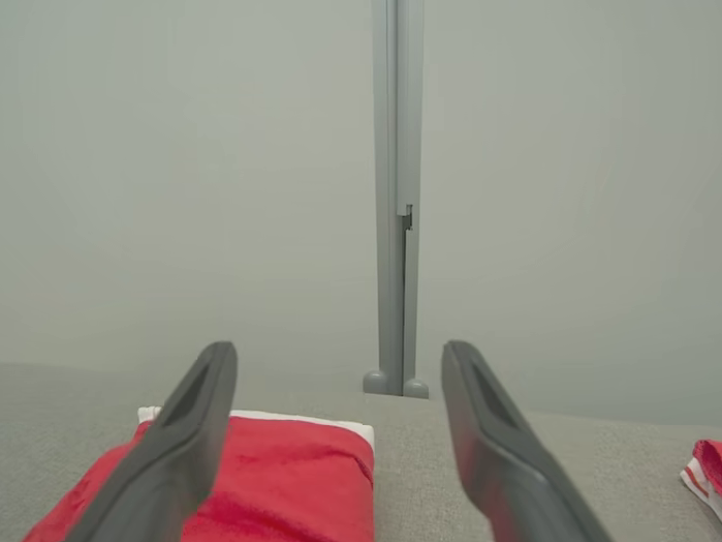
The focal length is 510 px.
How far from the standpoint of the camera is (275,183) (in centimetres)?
76.0

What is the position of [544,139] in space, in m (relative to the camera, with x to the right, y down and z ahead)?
(0.223, -0.160, 0.653)

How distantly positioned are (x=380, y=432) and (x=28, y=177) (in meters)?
0.800

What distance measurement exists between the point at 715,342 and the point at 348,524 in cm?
62.1

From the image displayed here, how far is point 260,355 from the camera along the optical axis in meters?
0.843

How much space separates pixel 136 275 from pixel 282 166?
1.089ft

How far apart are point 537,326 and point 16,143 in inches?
34.99

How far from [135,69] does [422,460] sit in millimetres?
704

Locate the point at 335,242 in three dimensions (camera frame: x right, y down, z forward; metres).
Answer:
(-0.041, -0.041, 0.763)

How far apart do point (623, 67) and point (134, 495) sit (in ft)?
2.273

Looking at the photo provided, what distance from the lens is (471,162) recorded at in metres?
0.679

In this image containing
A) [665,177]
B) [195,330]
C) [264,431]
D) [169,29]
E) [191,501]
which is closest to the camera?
[191,501]

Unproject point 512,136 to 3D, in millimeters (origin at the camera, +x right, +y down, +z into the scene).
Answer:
(187, -166, 661)

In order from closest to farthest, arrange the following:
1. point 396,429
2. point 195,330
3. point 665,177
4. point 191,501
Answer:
point 191,501 → point 396,429 → point 665,177 → point 195,330

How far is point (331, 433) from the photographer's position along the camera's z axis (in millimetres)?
294

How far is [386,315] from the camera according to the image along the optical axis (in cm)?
77.7

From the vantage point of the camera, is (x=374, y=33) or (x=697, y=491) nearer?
(x=697, y=491)

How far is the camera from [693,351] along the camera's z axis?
0.672 metres

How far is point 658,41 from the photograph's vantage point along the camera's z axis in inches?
23.67

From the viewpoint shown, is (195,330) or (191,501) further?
(195,330)

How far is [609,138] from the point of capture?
636mm

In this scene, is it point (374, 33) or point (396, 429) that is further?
point (374, 33)

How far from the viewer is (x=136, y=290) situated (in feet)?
2.835
